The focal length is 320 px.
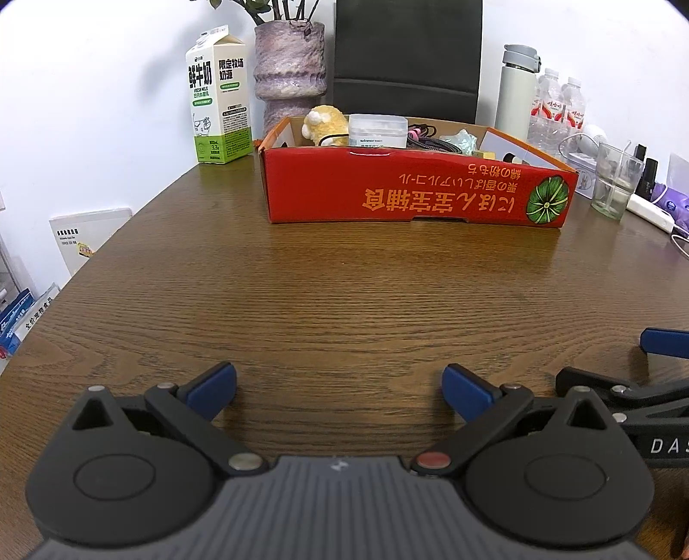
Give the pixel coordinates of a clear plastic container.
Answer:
(378,130)

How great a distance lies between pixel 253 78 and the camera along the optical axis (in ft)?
1.693

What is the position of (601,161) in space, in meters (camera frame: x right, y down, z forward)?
(0.400, -0.194, 0.342)

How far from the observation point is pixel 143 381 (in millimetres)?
148

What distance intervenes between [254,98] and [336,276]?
51.2 cm

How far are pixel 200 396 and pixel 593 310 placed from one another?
26.4 centimetres

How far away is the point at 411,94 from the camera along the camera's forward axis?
465 millimetres

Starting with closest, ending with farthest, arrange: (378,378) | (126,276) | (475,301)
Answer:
(378,378) < (475,301) < (126,276)

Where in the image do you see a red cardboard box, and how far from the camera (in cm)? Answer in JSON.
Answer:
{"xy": [414, 190], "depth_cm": 26.9}

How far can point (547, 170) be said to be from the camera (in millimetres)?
256

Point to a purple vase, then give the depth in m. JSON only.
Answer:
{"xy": [289, 69], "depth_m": 0.435}

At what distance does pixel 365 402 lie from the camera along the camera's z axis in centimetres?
14.5

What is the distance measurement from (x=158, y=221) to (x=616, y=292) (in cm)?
46.2

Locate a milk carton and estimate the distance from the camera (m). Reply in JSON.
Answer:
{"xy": [220, 99], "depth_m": 0.398}

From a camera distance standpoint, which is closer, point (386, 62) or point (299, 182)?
point (299, 182)

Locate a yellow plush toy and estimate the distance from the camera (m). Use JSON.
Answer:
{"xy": [325, 125], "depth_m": 0.375}

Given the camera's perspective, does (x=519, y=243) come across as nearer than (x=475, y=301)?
No

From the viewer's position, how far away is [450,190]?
0.269 metres

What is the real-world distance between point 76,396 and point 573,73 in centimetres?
93.3

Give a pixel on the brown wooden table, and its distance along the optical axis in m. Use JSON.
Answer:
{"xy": [345, 293], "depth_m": 0.209}

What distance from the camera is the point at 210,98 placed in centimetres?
39.4

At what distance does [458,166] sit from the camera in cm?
25.3

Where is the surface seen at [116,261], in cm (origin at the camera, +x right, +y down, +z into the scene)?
(-20.6, -2.5, 24.4)
